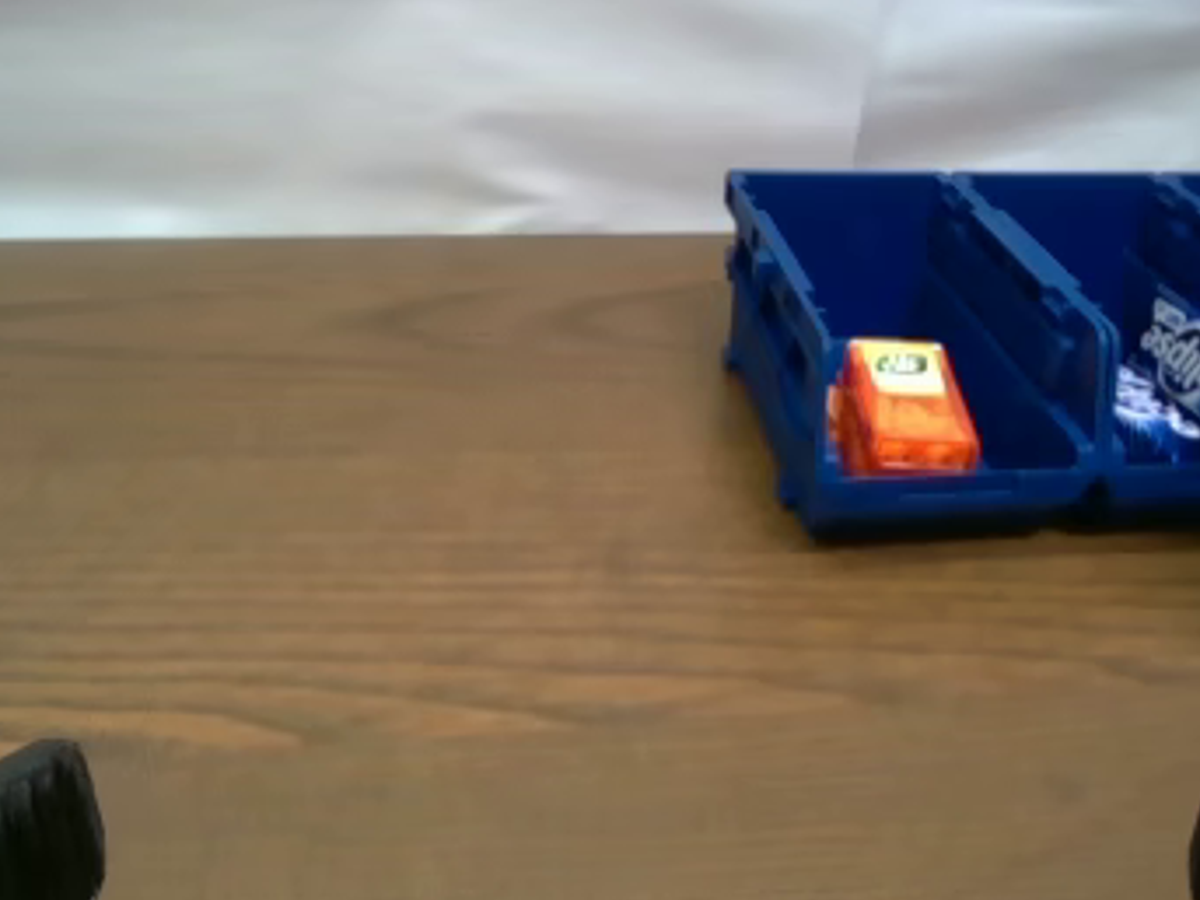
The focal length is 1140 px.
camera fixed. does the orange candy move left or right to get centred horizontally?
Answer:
Left.
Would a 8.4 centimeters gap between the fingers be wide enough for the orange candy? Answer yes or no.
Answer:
Yes.
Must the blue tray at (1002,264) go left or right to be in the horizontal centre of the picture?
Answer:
Left.
